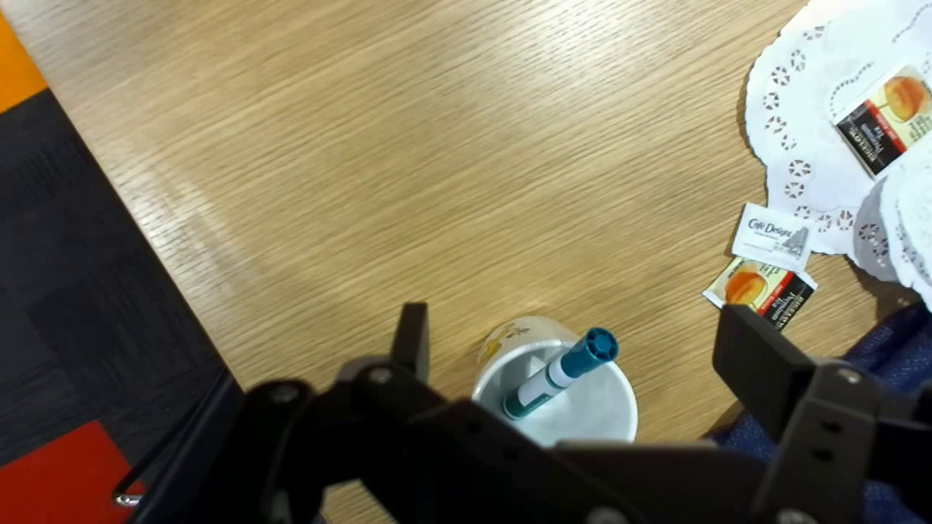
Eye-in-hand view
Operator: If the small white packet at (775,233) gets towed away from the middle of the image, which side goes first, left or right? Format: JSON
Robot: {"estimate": "right"}
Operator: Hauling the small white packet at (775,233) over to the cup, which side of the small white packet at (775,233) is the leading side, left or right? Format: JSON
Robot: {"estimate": "left"}
